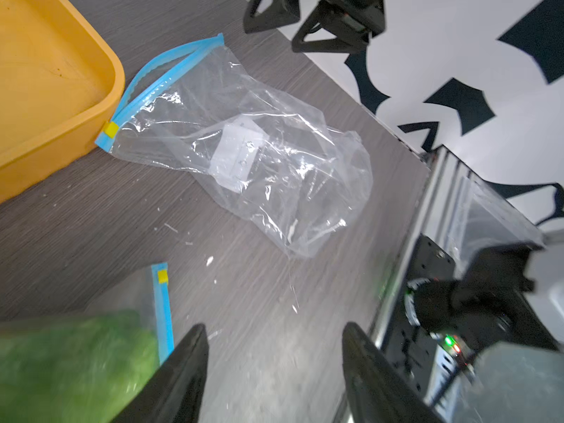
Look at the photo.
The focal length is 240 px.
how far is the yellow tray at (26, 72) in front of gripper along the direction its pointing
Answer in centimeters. 23 centimetres
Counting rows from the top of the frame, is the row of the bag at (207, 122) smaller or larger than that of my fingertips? smaller
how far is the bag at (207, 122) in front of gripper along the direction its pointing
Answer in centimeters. 27 centimetres
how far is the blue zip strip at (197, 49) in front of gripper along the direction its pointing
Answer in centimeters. 34 centimetres
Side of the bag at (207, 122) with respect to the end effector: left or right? left
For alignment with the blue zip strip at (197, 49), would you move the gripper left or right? left
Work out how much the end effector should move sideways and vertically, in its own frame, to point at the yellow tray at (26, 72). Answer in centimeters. left by 27 centimetres and up by 9 centimetres
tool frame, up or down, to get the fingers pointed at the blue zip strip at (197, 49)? up
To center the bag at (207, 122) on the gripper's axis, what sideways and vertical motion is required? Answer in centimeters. left by 9 centimetres and up by 4 centimetres
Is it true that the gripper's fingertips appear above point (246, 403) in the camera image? yes
